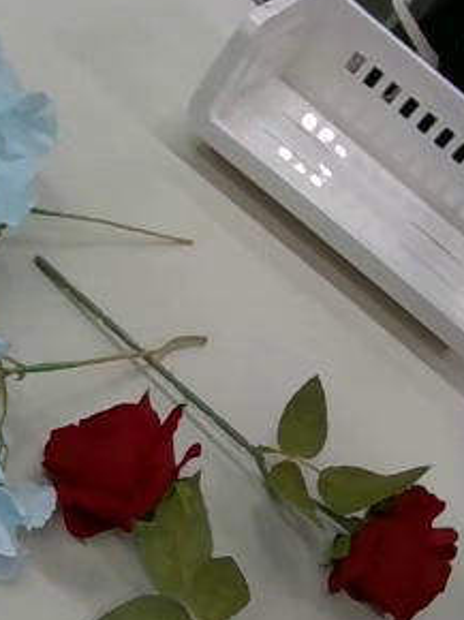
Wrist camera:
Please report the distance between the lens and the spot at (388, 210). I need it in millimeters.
Estimated at 918 millimeters.

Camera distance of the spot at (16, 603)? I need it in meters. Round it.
About 0.39 meters.

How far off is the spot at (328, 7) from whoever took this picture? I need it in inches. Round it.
The camera is 36 inches from the spot at (328, 7).

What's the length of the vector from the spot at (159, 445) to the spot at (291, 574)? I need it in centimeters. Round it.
My estimate is 14 centimeters.

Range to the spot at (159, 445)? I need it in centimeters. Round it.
It's roughly 43 centimeters from the lens.

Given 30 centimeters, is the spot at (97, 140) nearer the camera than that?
No

